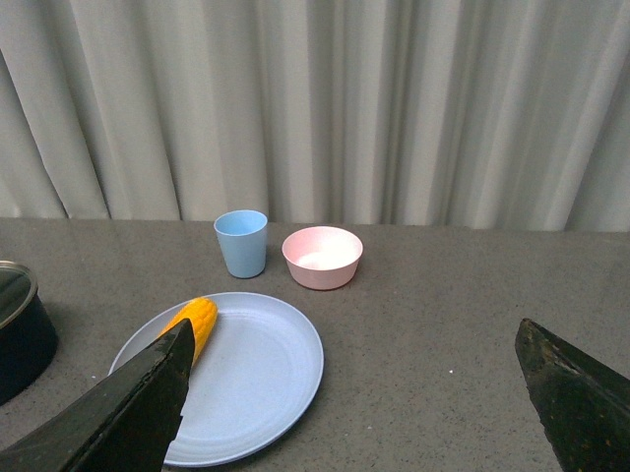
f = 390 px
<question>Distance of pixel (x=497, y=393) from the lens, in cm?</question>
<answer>Maybe 40.5 centimetres.</answer>
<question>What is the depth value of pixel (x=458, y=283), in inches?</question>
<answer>Its depth is about 22.5 inches.</answer>
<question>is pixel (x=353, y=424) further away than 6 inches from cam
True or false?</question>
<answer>True.</answer>
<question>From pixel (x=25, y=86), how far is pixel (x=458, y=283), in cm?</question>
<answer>roughly 74.1 centimetres</answer>
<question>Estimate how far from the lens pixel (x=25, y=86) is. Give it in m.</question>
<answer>Its depth is about 0.619 metres.</answer>
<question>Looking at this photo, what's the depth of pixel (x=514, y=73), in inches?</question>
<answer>Maybe 23.3 inches.</answer>
